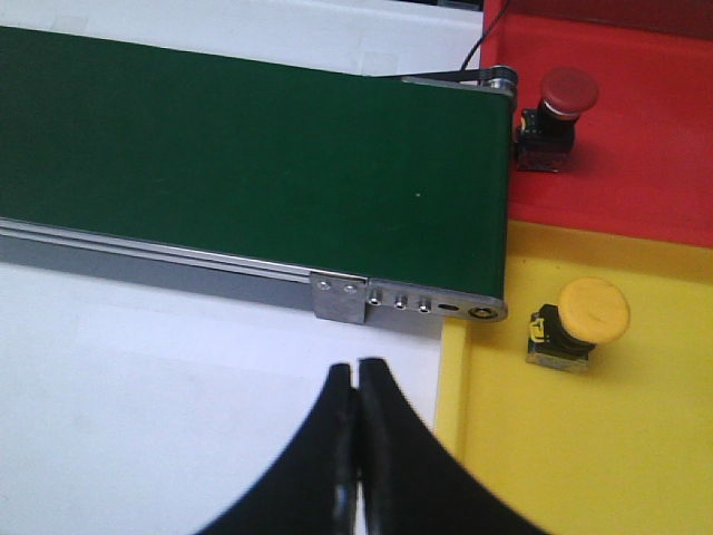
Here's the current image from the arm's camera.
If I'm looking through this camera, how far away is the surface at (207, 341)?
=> about 36.5 centimeters
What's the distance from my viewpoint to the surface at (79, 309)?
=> about 37.4 centimeters
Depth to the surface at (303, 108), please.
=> about 36.4 centimeters
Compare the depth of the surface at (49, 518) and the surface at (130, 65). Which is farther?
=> the surface at (130, 65)
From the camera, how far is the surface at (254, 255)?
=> about 31.6 centimeters
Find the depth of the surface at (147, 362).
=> about 35.8 centimeters
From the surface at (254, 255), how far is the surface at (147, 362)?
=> about 11.1 centimeters
